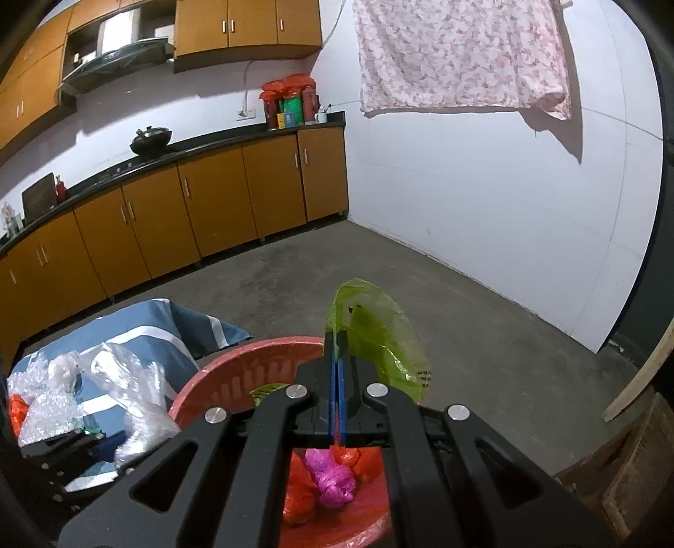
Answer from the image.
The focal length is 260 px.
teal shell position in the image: Not in this picture
